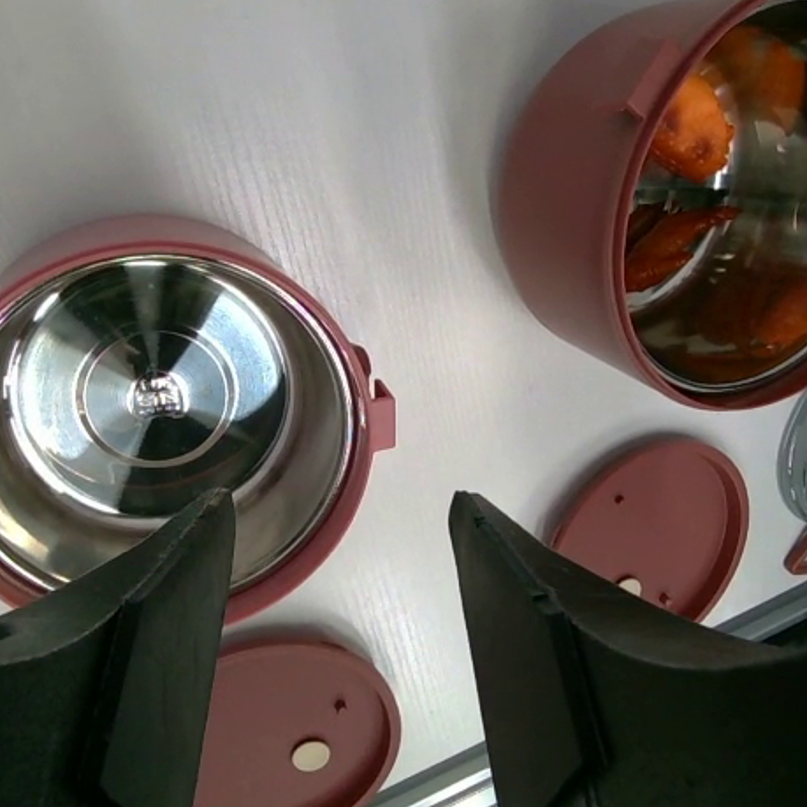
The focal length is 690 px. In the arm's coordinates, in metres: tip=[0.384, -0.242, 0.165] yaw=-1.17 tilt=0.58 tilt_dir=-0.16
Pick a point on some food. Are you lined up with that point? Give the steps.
Food: at (695, 134)
Going straight down, the gripper lands at: (231, 337)
Error right in the picture ≈ 0.195 m
Error up in the picture ≈ 0.080 m
Picture right, in the arm's axes = (cos(yaw), sin(yaw)) = (cos(-1.17), sin(-1.17)) = (0.390, -0.921)
Picture up, in the arm's axes = (-sin(yaw), cos(yaw)) = (0.921, 0.390)
Move = error right × picture right + error up × picture up = 0.195 × (0.390, -0.921) + 0.080 × (0.921, 0.390) = (0.150, -0.148) m
Goal = tip + move = (0.384, -0.242) + (0.150, -0.148) = (0.534, -0.390) m
Distance to move = √(0.150² + (-0.148)²) = 0.211 m
Lined up (within 0.02 m)? 0.211 ≥ 0.02, so no
